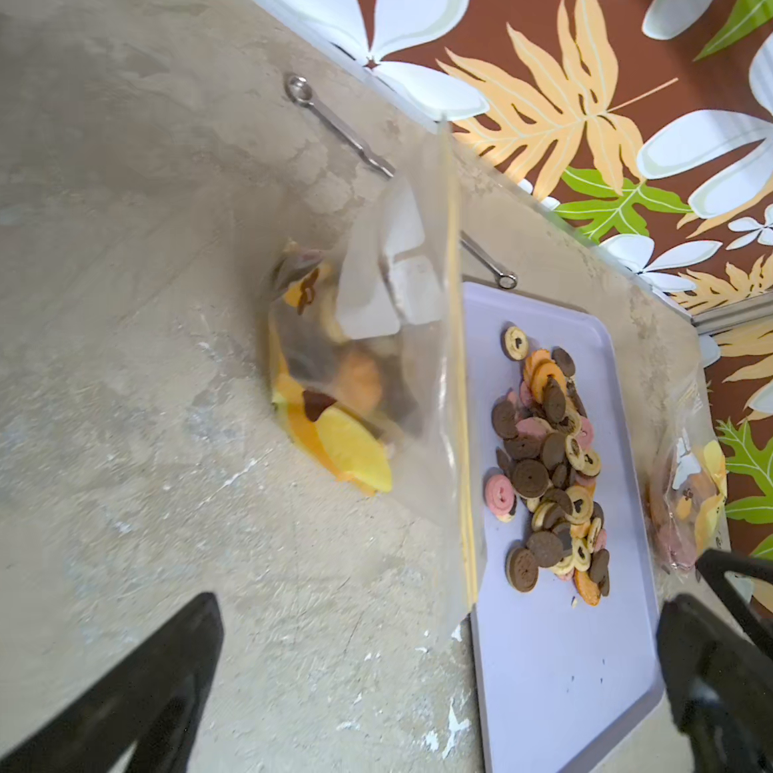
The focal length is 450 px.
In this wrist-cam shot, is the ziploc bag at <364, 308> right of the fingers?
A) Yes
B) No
B) No
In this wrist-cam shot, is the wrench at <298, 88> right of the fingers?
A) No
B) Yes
A) No
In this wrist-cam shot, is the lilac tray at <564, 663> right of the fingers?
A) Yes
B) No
A) Yes
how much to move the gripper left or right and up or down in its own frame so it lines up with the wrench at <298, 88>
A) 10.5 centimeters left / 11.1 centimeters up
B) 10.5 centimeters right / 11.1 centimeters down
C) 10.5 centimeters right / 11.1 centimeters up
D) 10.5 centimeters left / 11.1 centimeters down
A) 10.5 centimeters left / 11.1 centimeters up
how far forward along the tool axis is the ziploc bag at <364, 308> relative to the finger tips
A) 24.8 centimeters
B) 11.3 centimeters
B) 11.3 centimeters
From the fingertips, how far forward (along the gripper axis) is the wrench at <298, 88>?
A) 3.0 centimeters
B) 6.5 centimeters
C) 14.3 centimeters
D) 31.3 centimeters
D) 31.3 centimeters
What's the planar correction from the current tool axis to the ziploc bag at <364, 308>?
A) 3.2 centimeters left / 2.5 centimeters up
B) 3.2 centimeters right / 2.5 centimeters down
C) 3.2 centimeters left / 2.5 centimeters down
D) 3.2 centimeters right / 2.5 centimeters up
A) 3.2 centimeters left / 2.5 centimeters up
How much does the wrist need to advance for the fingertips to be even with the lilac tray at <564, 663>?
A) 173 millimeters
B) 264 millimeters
A) 173 millimeters
